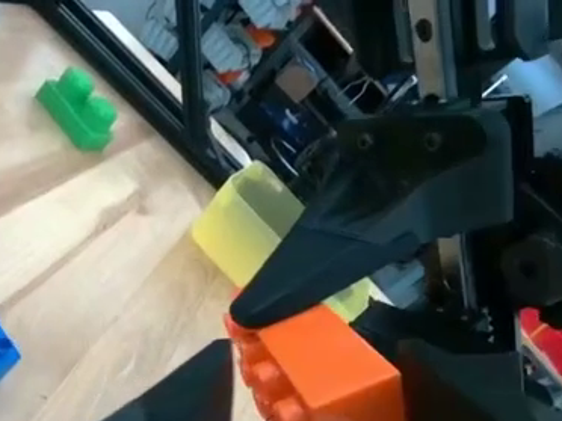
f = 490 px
False or true: from the camera, it is false that the orange block near (322, 382) is right of the green block near (80, 112)?
false

Sweeping your eyes across this photo in one direction, from which side, right or left, should you start so that the orange block near (322, 382) is seen before the green block near (80, 112)?
right

Is it true that the orange block near (322, 382) is closer to the camera than the green block near (80, 112)?
yes

